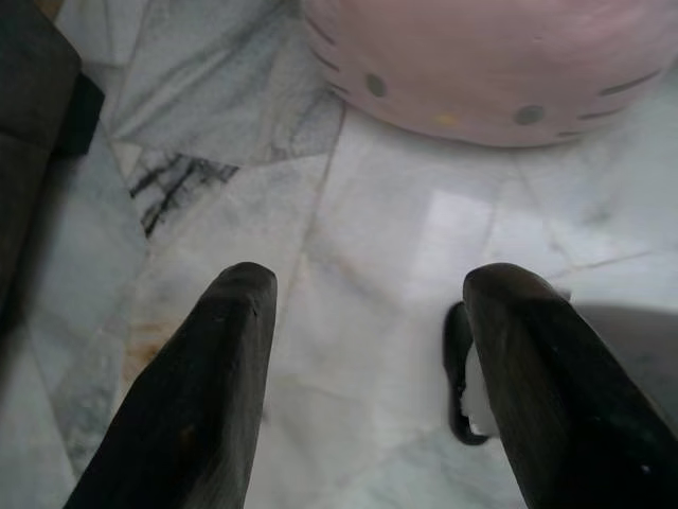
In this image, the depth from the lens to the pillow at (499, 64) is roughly 0.425 meters.
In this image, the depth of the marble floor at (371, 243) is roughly 0.640 meters.
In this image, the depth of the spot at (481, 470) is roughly 0.572 meters.
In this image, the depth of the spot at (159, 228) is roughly 0.723 meters.
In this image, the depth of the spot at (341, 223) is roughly 0.653 meters.
